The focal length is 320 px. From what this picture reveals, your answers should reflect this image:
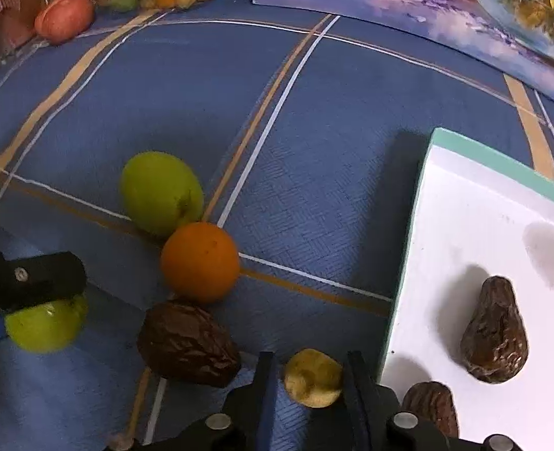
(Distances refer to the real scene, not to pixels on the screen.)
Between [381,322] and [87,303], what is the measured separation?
0.152 metres

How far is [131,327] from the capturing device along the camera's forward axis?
5.52 inches

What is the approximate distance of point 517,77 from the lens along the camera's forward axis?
25.4cm

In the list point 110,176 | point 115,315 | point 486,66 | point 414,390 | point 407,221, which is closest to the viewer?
point 414,390

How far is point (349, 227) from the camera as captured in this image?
0.536 ft

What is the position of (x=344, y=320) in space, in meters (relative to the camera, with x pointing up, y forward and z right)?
(-0.044, 0.140, 0.031)

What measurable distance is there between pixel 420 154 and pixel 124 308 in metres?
0.193

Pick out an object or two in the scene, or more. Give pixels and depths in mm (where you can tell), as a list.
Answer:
- red apple (65, 17)
- white tray (491, 213): 166 mm
- small yellowish fruit (313, 378): 108 mm

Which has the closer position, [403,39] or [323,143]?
[323,143]

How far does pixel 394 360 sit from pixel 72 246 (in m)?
0.187

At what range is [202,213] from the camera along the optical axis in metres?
0.169

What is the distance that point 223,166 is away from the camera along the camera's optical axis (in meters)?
0.183

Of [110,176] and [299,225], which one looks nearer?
[299,225]

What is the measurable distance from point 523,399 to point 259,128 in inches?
8.76

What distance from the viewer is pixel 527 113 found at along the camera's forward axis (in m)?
0.220

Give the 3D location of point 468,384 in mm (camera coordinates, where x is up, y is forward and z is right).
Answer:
(-74, 120, 93)

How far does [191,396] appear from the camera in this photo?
0.410ft

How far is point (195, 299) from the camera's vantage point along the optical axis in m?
0.130
